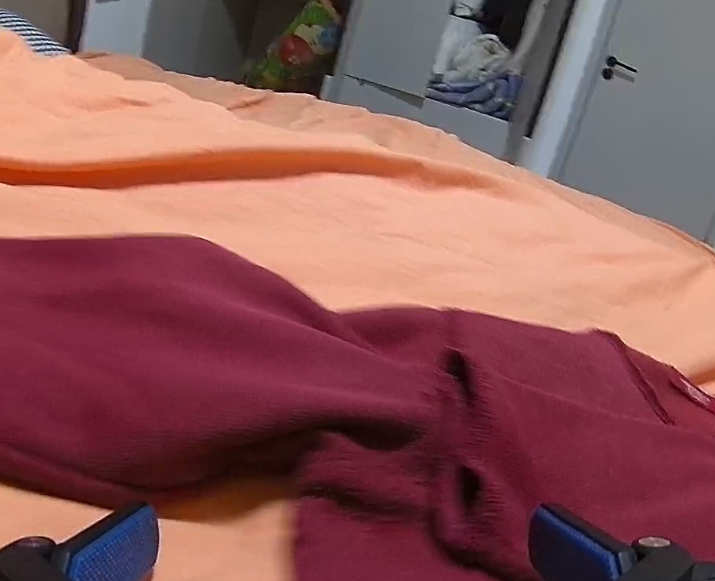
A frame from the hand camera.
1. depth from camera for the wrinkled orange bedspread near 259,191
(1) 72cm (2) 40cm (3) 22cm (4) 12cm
(2)
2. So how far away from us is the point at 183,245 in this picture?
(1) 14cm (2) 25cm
(2)
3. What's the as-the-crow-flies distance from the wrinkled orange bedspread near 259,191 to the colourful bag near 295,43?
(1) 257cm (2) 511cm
(1)
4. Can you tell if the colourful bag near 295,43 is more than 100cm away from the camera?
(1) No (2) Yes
(2)
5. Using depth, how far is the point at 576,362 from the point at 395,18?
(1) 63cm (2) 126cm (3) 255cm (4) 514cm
(3)
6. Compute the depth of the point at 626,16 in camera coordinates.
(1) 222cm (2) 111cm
(1)
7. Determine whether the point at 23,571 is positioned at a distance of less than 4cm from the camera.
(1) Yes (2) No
(2)
